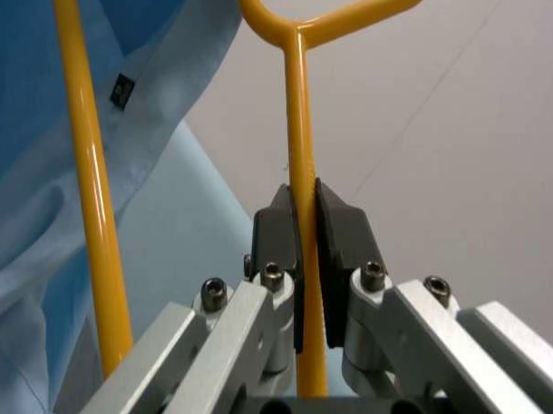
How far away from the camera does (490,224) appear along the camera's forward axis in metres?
0.57

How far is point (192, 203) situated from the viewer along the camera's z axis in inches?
27.23

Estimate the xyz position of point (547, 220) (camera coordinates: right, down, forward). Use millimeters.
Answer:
(507, 19, 544)

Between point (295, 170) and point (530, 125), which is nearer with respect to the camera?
point (295, 170)

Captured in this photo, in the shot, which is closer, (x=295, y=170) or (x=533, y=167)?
(x=295, y=170)

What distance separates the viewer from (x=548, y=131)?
580 millimetres

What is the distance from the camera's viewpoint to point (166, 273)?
25.67 inches

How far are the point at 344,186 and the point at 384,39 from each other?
1.006 ft

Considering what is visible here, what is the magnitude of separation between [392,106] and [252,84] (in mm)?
374

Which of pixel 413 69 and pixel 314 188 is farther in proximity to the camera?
pixel 413 69

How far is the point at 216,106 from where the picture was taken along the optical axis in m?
0.84

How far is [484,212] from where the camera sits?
57.9 centimetres

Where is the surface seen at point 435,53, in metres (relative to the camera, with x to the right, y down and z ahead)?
(0.376, -0.271, 0.687)

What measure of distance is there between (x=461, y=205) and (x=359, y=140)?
0.778 ft

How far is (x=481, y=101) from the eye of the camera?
63.0 cm

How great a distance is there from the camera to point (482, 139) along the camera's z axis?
0.61 m

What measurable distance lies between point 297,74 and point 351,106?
618 millimetres
